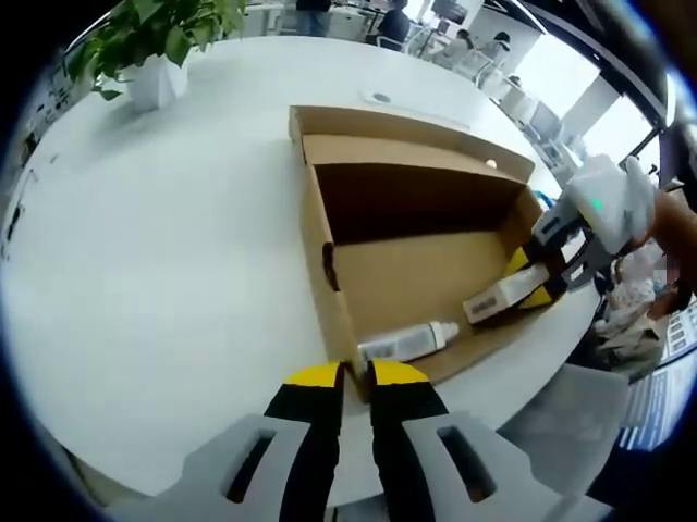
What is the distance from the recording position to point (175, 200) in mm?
196

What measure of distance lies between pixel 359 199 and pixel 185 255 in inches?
6.95

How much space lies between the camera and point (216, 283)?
0.18m

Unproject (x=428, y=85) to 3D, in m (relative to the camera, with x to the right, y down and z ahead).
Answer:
(0.220, -0.533, 0.531)

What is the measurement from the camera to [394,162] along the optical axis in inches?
6.57

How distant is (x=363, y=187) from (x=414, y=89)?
510 millimetres

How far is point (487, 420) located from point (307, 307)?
246 mm

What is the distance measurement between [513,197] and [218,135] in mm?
424

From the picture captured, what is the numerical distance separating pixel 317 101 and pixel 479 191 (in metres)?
0.31

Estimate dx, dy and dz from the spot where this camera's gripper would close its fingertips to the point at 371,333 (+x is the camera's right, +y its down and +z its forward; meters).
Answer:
(0.016, 0.014, 0.069)

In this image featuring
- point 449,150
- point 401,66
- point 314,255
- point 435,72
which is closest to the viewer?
point 314,255

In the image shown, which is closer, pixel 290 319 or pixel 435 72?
pixel 290 319

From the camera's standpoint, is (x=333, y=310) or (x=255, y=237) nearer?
(x=333, y=310)

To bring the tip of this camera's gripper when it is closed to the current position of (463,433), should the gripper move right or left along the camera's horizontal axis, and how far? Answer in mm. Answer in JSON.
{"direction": "right", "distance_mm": 34}

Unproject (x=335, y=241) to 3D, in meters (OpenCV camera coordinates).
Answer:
(-0.020, -0.016, 0.220)

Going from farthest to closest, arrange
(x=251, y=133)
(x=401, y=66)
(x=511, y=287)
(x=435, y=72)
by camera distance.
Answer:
(x=435, y=72) → (x=401, y=66) → (x=251, y=133) → (x=511, y=287)

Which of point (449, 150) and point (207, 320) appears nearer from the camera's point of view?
point (207, 320)

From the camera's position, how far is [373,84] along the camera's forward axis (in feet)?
1.38

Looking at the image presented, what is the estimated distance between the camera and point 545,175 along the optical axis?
0.54 metres

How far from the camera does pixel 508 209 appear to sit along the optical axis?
27.7cm

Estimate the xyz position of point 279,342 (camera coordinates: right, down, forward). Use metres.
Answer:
(-0.065, 0.070, 0.177)

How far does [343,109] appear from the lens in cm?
25.2

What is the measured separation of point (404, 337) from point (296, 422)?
0.429 ft

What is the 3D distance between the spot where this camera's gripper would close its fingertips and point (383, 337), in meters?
0.06

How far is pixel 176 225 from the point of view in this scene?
18.7 centimetres

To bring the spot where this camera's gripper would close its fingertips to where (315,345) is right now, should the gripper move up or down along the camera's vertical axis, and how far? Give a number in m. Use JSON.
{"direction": "down", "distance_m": 0.023}

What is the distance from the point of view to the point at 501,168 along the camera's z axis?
0.28m
